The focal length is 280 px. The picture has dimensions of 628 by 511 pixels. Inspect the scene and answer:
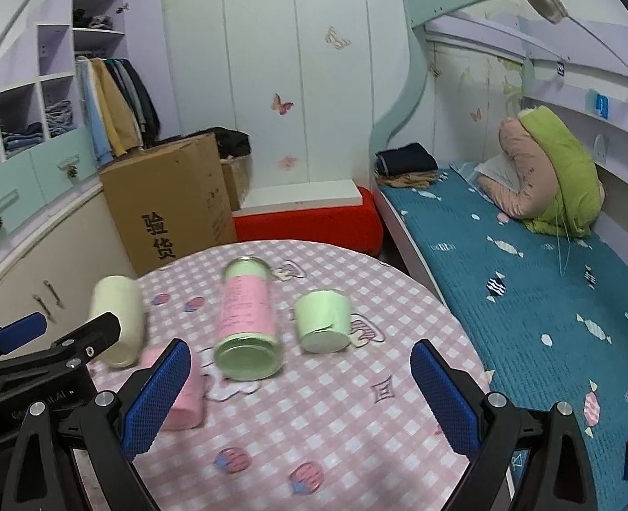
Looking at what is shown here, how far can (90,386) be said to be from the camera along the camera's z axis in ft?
0.23

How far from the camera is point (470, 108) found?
1365 mm

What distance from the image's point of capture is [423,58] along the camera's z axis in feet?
3.92

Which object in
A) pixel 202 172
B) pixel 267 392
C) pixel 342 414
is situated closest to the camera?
pixel 342 414

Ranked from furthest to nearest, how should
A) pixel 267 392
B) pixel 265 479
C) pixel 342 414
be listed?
pixel 267 392, pixel 342 414, pixel 265 479

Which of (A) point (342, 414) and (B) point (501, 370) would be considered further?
(B) point (501, 370)

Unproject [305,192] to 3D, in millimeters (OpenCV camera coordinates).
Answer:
(-43, -349, 1513)

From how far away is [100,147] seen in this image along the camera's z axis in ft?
2.90

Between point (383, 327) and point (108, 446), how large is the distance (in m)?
0.30

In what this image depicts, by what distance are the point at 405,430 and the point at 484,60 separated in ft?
6.46

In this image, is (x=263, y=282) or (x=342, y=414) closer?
(x=342, y=414)

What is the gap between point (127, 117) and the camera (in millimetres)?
984

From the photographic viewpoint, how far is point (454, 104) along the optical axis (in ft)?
4.48

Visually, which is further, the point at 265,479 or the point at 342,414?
the point at 342,414

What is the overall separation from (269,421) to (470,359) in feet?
0.72

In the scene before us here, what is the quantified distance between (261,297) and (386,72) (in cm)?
155.3

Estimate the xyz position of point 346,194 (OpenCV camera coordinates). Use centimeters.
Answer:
(17.2, -31.9, 143.3)

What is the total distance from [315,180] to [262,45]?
2.914ft

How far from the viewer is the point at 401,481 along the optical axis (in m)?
0.16

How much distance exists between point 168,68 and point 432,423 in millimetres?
1797

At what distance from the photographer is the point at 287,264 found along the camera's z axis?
0.43m

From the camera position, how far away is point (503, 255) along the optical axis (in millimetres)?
854

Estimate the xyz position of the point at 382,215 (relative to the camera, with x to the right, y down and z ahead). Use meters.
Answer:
(0.369, -0.215, 1.448)
